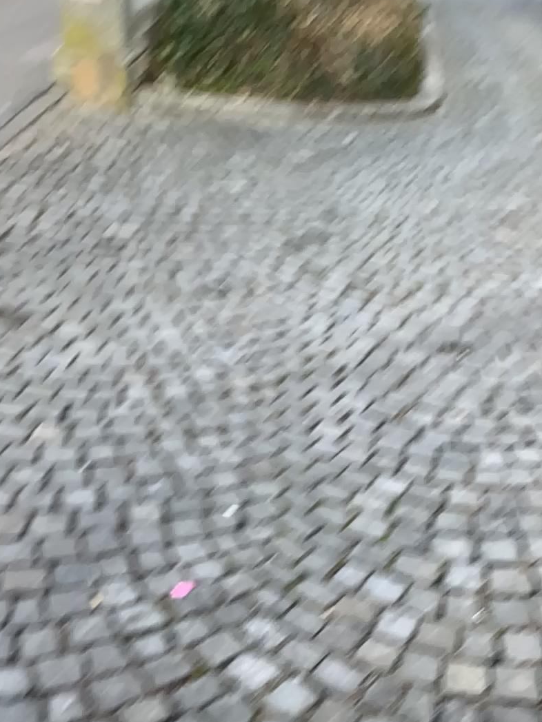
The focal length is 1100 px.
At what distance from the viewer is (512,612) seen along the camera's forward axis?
2.22 m

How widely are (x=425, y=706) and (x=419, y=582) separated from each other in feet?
1.15

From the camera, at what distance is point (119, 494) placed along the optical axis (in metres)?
2.58

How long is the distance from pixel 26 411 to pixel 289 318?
916 mm

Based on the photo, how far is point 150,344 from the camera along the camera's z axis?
3.24 m

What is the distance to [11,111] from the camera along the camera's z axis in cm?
501

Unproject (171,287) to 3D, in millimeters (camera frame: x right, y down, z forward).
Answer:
(-319, -236, 3586)

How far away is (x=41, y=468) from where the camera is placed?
2667 millimetres

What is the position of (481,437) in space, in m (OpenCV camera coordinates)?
(0.55, 0.20, 2.82)

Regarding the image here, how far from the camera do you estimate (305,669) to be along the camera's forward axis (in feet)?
6.87

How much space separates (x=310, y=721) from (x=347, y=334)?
1.57m

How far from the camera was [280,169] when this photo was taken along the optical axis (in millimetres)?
4608

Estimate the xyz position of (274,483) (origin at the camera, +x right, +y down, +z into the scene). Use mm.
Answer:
(9, 294, 2628)

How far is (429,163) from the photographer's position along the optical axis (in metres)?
4.84

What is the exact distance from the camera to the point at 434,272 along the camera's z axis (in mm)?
3827
